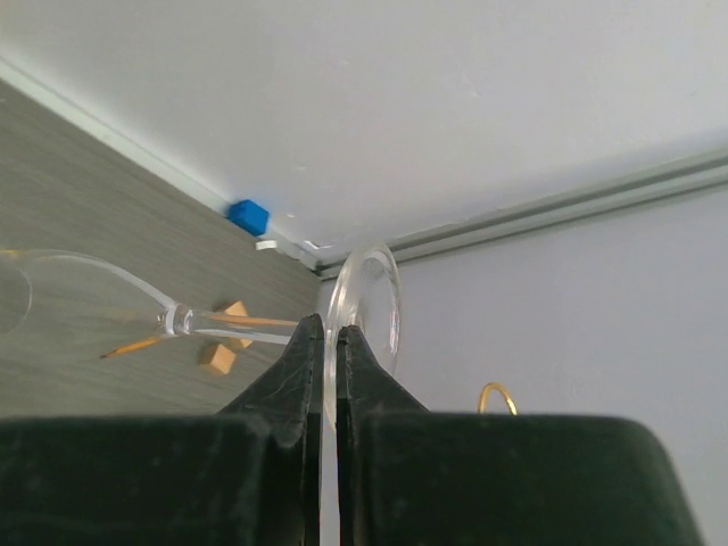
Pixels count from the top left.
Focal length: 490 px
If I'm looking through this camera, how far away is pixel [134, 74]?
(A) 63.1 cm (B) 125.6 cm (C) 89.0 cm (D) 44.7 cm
(D)

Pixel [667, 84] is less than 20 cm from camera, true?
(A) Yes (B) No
(B)

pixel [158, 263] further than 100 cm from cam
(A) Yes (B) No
(B)

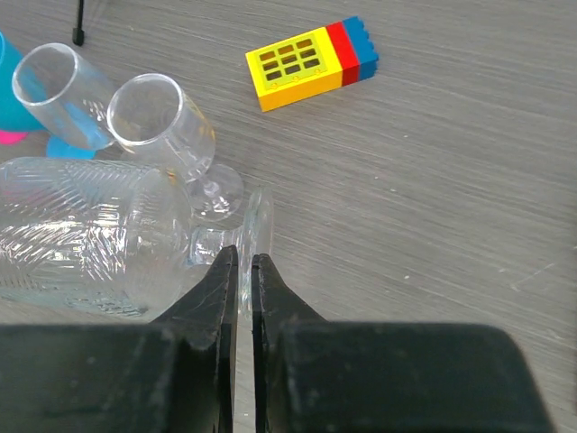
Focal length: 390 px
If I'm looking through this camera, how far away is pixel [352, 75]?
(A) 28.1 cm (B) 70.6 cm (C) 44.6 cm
(C)

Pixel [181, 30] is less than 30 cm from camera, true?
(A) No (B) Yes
(A)

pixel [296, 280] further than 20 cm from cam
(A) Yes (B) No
(A)

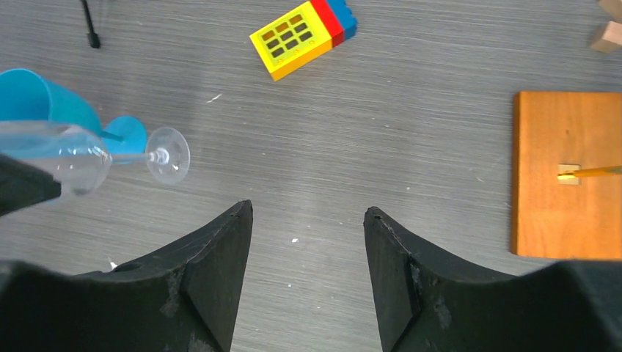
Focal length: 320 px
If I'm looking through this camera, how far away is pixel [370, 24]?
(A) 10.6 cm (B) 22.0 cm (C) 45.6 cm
(C)

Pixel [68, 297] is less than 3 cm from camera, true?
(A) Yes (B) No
(B)

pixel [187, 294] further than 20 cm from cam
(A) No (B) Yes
(A)

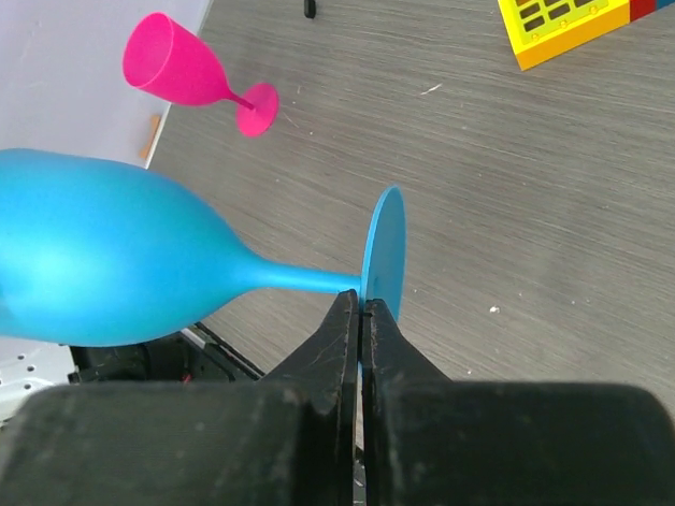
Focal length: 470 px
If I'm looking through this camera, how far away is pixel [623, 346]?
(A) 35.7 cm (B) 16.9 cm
(A)

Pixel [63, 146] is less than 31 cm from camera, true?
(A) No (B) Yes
(A)

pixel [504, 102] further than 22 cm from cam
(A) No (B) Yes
(B)

